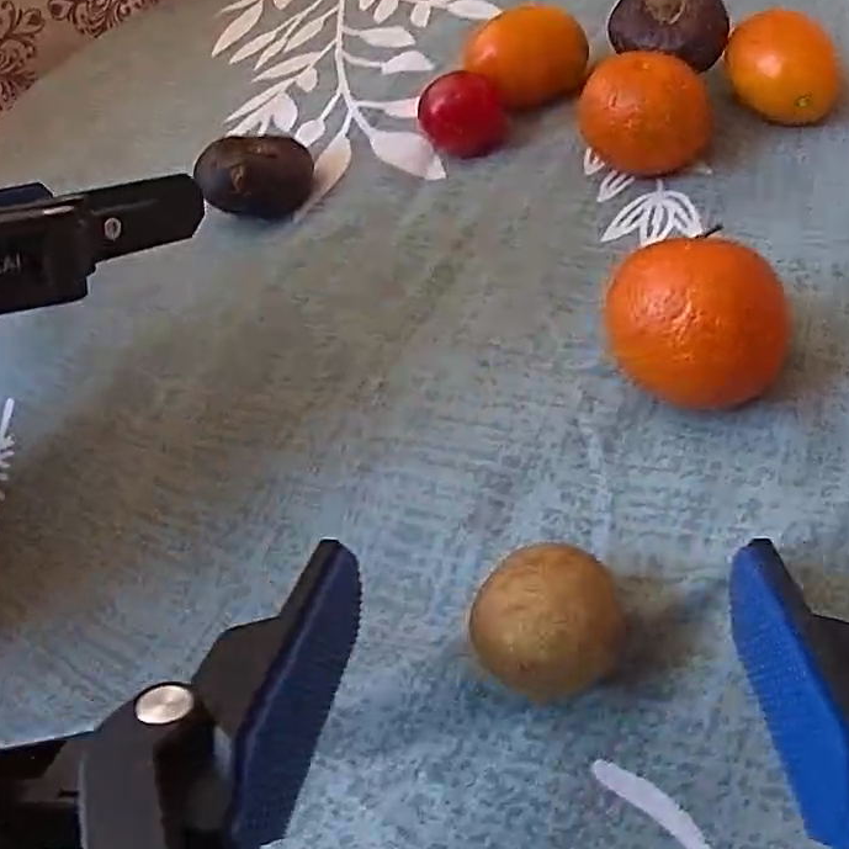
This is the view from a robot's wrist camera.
Q1. Treating the picture as a map oriented with south at the top, which is further south: the round brown fruit at x=550, y=627 or the round red tomato at x=461, y=111?
A1. the round red tomato

Q2. Sweeping your gaze up the frame from its lower edge, which would you notice first, the round red tomato at x=461, y=111 or the round brown fruit at x=550, y=627?
A2. the round brown fruit

